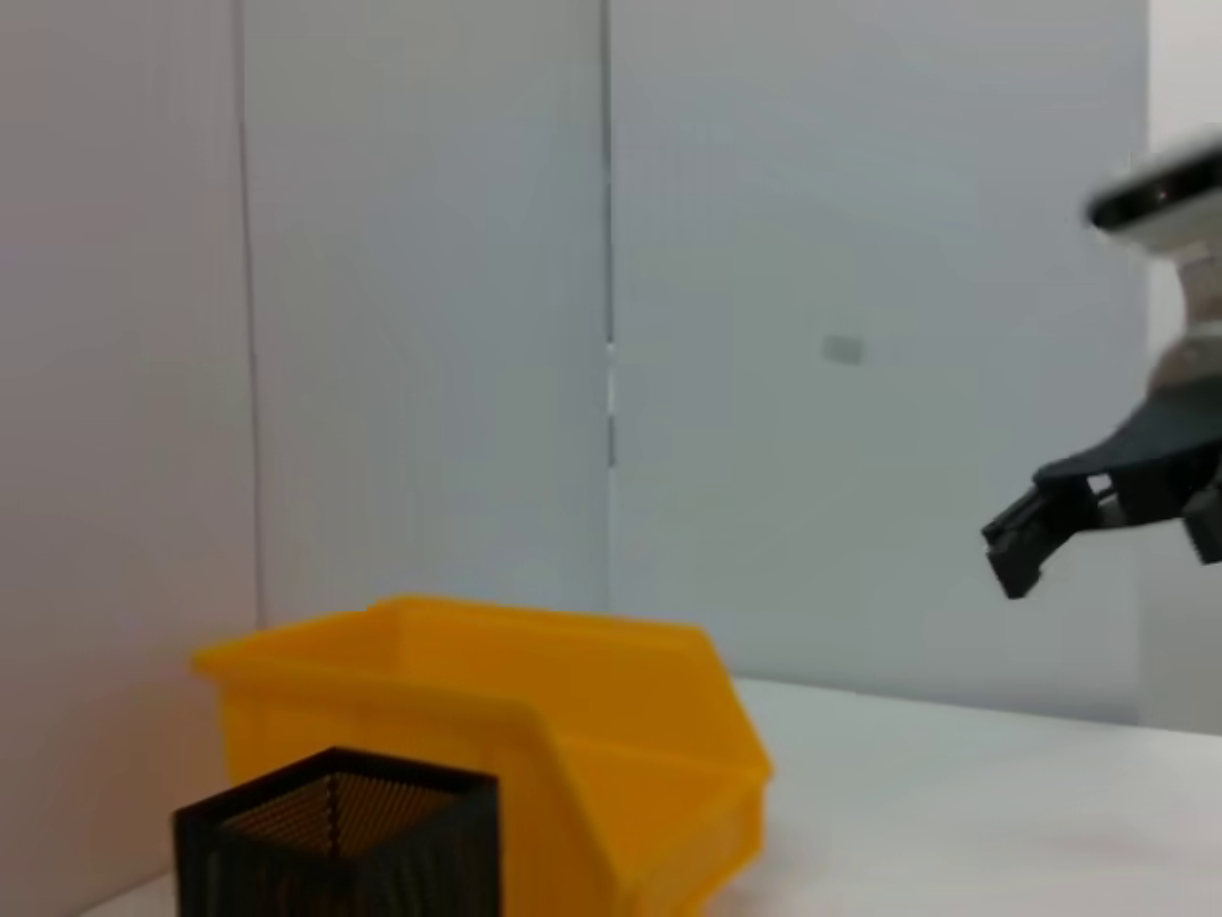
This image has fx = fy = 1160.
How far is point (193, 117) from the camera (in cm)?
56.2
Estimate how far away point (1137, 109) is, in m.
0.77
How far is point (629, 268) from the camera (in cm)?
91.7
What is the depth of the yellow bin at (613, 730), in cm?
50.1
